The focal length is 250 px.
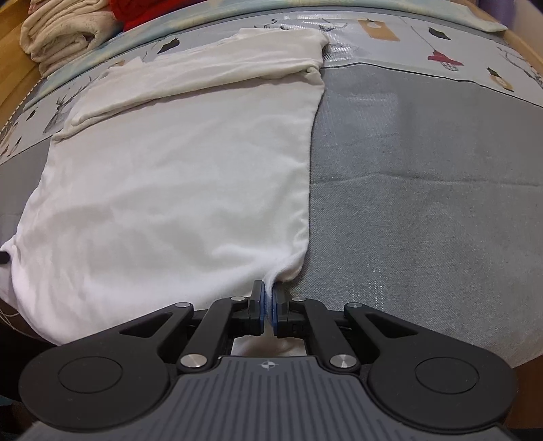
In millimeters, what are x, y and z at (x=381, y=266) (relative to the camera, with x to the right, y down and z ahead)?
(82, 27, 173)

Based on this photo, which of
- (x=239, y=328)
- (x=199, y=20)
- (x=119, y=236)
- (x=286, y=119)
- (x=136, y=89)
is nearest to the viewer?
(x=239, y=328)

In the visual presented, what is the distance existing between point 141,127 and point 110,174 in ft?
0.262

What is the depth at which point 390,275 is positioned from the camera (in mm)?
169

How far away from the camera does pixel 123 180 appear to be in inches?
10.01

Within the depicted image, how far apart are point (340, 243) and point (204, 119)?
0.688ft

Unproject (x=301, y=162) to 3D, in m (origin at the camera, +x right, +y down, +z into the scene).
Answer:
(0.028, -0.060, 0.223)

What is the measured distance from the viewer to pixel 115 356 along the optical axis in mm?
53

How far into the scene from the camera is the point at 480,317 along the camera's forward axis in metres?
0.139

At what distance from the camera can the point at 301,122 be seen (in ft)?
0.808

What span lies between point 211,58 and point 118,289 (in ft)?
1.189

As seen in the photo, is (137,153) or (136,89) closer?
(137,153)

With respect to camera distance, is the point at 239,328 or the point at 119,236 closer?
the point at 239,328

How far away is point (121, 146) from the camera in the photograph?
28.5 cm

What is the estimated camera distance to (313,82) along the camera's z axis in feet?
0.913

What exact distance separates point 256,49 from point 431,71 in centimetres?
27.5

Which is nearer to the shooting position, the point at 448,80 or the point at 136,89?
the point at 448,80

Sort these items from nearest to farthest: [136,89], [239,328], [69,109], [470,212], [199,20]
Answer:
[239,328] < [470,212] < [136,89] < [69,109] < [199,20]

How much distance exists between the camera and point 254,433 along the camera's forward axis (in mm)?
36

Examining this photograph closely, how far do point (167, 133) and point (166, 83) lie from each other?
107mm

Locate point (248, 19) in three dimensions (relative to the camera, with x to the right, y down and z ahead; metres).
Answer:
(-0.049, -0.486, 0.440)

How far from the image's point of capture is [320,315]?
0.087 m

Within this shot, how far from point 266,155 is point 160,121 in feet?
0.550
